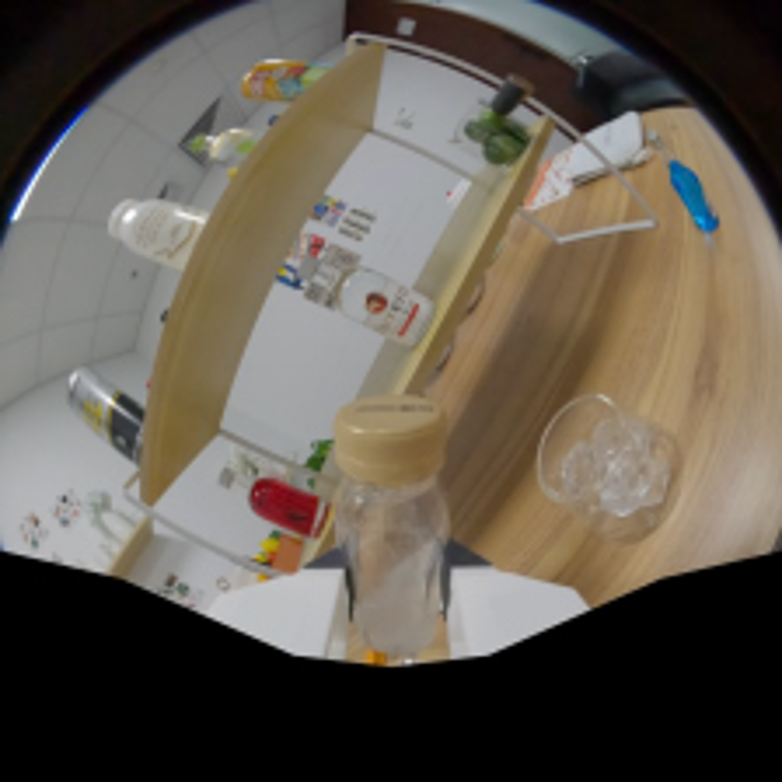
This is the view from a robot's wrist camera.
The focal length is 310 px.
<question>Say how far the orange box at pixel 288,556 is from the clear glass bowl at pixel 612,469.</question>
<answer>about 74.8 cm</answer>
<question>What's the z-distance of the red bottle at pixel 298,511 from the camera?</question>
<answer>about 23.2 cm</answer>
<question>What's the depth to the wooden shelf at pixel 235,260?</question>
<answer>about 21.0 cm</answer>
